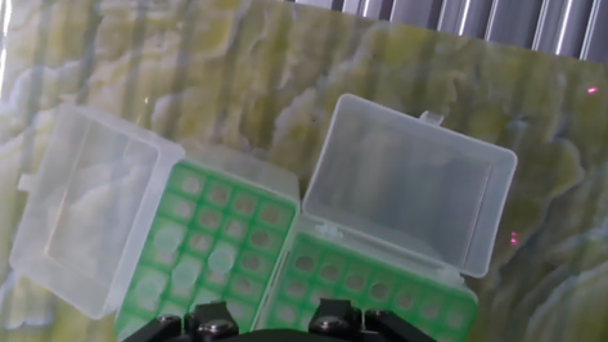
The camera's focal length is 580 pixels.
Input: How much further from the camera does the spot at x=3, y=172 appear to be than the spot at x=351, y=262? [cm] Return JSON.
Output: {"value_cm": 12.8}
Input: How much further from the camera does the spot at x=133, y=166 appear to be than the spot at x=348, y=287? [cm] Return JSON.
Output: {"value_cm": 12.2}
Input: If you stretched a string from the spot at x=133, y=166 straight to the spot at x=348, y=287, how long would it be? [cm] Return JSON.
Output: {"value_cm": 22.8}
